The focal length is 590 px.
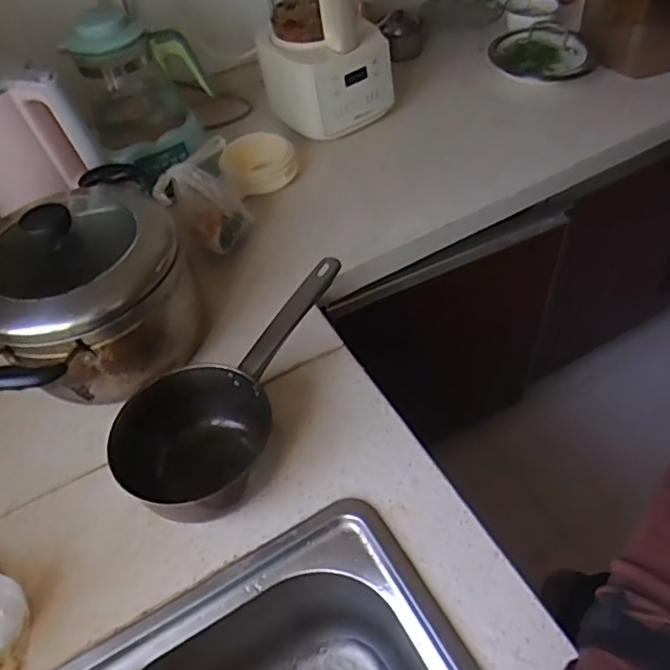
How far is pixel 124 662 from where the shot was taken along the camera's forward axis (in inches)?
21.56

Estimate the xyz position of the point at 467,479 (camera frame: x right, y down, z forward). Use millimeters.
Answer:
(334, 364, 1439)

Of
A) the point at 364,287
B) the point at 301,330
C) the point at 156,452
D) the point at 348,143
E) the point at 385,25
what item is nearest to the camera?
the point at 156,452

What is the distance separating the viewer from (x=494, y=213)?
890 mm

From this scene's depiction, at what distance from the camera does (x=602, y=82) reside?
1040 millimetres

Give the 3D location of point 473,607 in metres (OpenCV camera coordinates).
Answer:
(0.130, 0.256, 0.533)

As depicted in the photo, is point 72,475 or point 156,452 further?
point 72,475

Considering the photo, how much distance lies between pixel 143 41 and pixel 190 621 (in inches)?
30.66

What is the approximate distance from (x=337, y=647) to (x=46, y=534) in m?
0.35

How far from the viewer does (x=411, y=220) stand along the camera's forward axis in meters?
0.89

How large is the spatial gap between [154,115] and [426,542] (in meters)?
0.76

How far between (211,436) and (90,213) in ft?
1.04

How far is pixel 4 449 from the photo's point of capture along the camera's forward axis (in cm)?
71.0

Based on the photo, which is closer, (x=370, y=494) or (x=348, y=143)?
(x=370, y=494)

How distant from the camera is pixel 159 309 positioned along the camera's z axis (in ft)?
2.29

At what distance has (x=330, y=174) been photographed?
95.5cm

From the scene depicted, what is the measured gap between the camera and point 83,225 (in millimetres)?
760

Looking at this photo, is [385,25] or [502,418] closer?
[385,25]

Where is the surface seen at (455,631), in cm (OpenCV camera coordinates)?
(11.1, 27.3, 52.4)

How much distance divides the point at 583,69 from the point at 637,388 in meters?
0.85

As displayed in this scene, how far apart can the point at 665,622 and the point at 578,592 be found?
1005 mm

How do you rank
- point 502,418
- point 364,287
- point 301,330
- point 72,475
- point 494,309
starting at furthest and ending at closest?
1. point 502,418
2. point 494,309
3. point 364,287
4. point 301,330
5. point 72,475

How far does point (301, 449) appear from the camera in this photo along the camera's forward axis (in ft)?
2.20
